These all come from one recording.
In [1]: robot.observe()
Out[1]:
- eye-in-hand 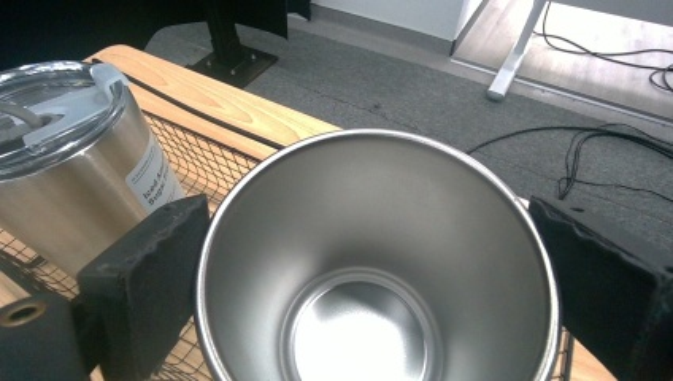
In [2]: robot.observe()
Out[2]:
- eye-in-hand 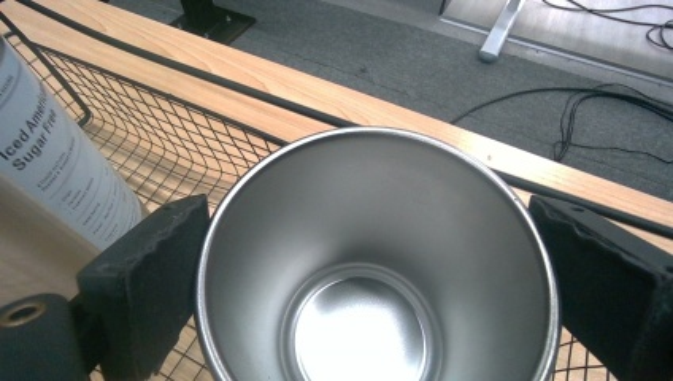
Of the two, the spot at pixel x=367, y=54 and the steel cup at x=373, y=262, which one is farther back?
The more distant is the spot at pixel x=367, y=54.
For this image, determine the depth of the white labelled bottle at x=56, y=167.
Somewhere near 0.14 metres.
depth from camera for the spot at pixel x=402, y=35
The depth is 1.43 metres.
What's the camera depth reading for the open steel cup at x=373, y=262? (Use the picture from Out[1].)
Around 0.11 metres.
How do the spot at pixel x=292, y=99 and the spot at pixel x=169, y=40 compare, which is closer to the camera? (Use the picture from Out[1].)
I'd say the spot at pixel x=292, y=99.
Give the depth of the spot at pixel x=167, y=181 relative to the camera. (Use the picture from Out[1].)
Depth: 0.21 metres.
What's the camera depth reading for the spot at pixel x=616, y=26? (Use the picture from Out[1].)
About 1.77 metres.
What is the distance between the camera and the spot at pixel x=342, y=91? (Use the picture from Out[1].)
Roughly 1.47 metres from the viewpoint.
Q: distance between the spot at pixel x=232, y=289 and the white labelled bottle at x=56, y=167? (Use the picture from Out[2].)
Best guess: 0.11 metres.
